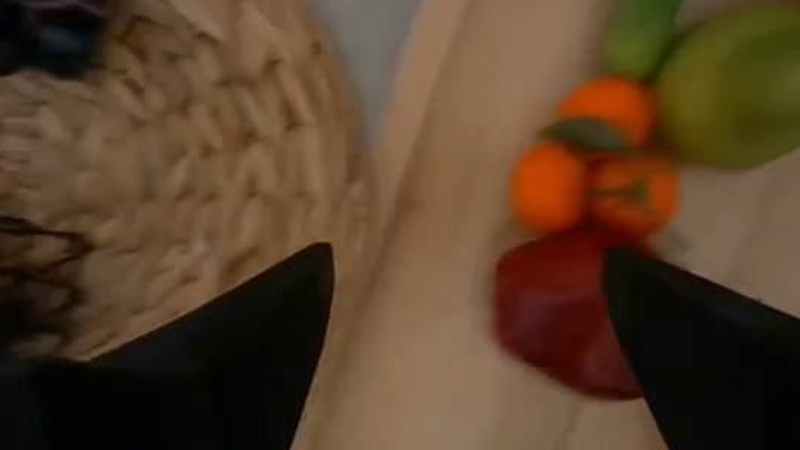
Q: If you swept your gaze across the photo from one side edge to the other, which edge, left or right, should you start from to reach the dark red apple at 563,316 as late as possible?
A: Left.
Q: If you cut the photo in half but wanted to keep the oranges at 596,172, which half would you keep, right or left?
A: Right.
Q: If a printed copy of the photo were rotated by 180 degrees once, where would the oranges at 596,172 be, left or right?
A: Left.
